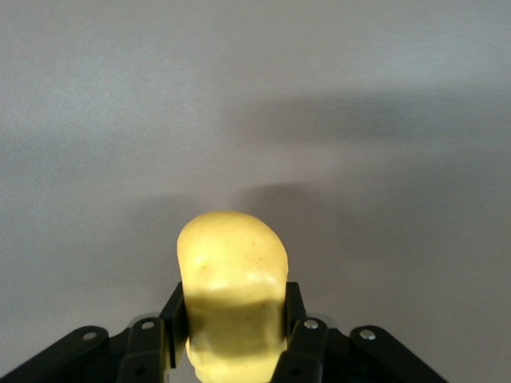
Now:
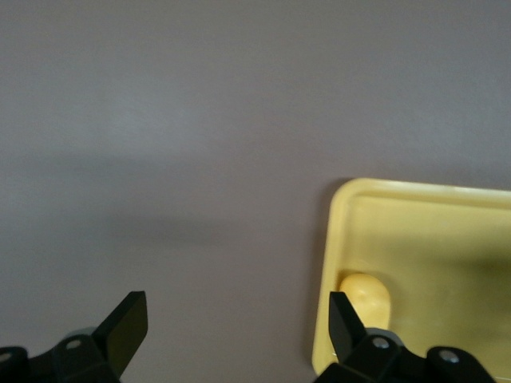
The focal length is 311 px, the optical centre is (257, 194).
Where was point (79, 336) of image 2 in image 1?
on the gripper
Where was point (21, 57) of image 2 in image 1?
out of view
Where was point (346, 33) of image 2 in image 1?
out of view
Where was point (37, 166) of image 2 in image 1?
[58, 149]
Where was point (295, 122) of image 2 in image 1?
out of view
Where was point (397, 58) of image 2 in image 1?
out of view
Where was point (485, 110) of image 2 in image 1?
out of view
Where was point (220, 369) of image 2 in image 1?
out of view
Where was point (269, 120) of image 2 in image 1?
out of view
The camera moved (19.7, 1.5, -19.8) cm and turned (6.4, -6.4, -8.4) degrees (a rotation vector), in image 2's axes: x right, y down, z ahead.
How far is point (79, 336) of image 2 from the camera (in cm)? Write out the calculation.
Same point in image 1: it moves with the camera, so can't triangulate
Depth by eye ~ 10.8 cm
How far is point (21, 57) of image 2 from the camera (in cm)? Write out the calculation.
Same point in image 1: out of view, so can't triangulate
Depth by eye ~ 40.0 cm
